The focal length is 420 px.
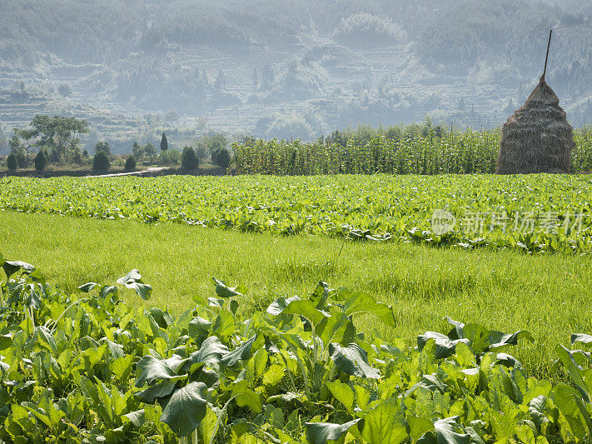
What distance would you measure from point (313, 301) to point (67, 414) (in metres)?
1.15

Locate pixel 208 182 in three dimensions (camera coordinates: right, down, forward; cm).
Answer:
(-392, -176, 1853)

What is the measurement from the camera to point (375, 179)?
17.6m

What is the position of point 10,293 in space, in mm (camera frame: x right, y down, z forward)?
(-2001, 502, 2851)

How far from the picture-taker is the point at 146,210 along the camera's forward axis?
928 centimetres

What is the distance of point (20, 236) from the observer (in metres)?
6.96

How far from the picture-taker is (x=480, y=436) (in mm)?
1477

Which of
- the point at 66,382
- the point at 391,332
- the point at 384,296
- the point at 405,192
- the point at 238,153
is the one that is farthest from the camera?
the point at 238,153

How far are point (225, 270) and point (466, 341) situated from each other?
306 cm

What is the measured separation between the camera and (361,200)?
9.60 m

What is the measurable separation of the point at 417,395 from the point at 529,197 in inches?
357

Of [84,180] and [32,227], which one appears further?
[84,180]

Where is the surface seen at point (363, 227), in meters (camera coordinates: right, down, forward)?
(1.07, 0.09, 6.63)

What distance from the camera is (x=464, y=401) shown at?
1634 millimetres

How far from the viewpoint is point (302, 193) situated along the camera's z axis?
11762 millimetres

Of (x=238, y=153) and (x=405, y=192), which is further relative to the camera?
(x=238, y=153)

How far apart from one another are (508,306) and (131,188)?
14860mm

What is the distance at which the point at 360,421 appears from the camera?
48.3 inches

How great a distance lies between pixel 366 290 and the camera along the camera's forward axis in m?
3.96

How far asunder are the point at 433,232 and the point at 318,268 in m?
2.36

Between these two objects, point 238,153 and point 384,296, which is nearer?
point 384,296

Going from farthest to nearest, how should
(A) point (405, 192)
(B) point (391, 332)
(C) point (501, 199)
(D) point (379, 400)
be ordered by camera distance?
(A) point (405, 192)
(C) point (501, 199)
(B) point (391, 332)
(D) point (379, 400)

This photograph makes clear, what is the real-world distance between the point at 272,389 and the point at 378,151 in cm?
3206
